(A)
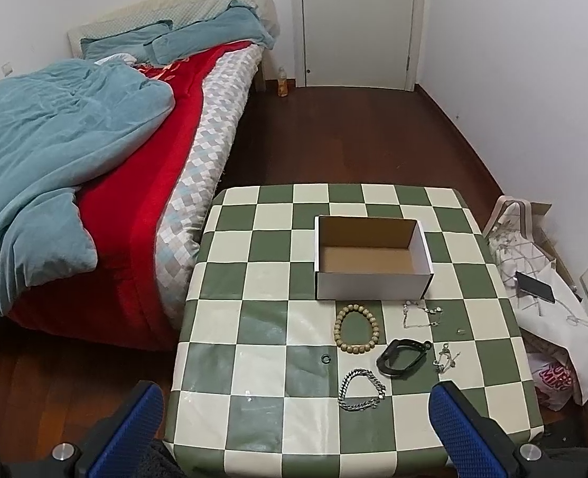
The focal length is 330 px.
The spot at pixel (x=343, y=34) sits 201.6 centimetres from the camera.
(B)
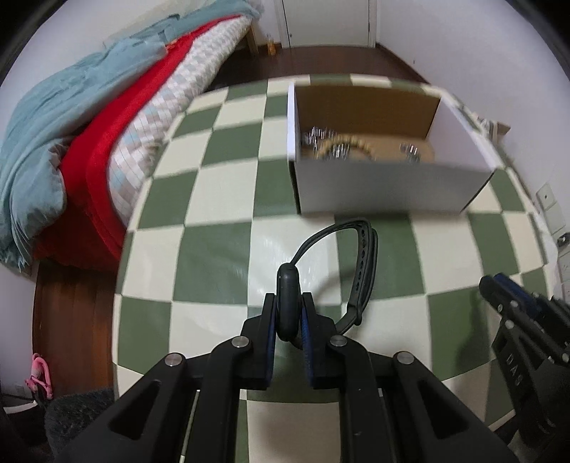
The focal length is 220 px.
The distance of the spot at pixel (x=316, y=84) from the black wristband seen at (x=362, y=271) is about 18.9 centimetres.
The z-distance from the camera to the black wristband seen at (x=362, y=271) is 12.1 centimetres.
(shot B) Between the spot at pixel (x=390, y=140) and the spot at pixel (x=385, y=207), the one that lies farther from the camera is the spot at pixel (x=390, y=140).
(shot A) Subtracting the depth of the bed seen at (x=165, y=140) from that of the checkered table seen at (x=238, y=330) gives -35.3 centimetres.
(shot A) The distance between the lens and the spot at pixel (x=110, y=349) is 90.4 centimetres.
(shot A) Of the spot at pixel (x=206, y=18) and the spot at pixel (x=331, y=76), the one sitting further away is the spot at pixel (x=331, y=76).
